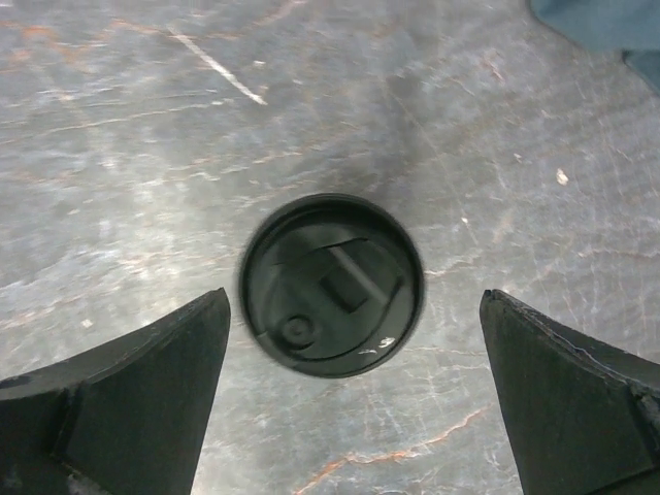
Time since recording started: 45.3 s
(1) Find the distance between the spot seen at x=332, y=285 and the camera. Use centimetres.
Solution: Approximately 19.1 cm.
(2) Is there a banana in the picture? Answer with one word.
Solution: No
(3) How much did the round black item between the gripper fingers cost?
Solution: The photo doesn't show what it cost, so I can't tell.
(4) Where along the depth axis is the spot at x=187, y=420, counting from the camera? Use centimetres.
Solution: Approximately 11.5 cm.
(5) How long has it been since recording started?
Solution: It has been 45.3 s since recording started.
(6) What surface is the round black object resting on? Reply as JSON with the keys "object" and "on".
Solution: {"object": "round black object", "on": "grey marbled surface"}
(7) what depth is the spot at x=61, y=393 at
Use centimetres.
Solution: Approximately 6.9 cm.
